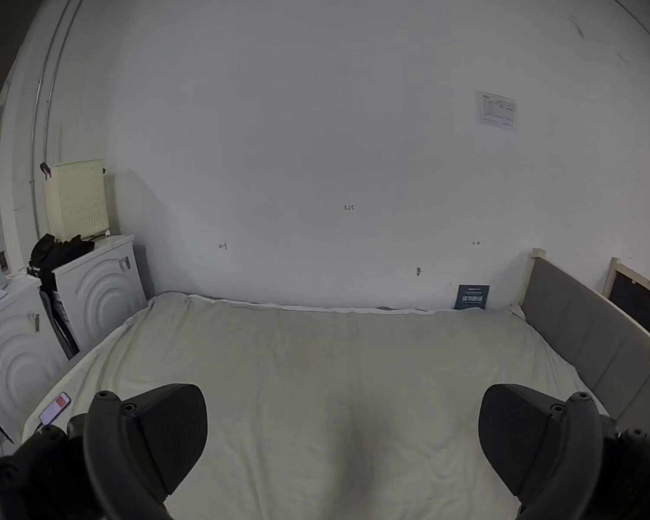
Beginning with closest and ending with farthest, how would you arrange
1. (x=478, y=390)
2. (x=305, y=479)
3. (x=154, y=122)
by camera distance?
(x=305, y=479) → (x=478, y=390) → (x=154, y=122)

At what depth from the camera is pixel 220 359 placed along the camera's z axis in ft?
2.525

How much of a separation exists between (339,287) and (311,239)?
268 mm

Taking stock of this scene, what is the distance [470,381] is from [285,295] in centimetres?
93.2

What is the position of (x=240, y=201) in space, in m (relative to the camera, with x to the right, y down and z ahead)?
(-0.409, -0.282, 1.127)

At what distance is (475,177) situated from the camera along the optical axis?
925 mm

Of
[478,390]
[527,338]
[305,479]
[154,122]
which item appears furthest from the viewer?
[154,122]

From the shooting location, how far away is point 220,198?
1.137m

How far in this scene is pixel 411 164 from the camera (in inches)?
37.84

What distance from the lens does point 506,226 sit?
0.964 m

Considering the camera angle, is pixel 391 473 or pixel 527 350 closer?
pixel 391 473

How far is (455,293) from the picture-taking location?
1111 millimetres

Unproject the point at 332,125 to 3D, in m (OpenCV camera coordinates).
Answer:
(0.026, -0.574, 0.959)

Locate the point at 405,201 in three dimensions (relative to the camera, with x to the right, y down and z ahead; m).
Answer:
(0.348, -0.257, 1.015)

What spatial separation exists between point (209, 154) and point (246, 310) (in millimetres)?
778

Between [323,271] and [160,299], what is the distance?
89.3 centimetres

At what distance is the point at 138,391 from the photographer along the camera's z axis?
56.5 cm

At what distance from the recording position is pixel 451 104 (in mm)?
840

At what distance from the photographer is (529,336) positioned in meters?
0.766

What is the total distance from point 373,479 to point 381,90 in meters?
1.307

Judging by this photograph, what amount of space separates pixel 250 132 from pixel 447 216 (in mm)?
975

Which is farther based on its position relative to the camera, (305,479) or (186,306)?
(186,306)

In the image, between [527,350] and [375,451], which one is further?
[527,350]
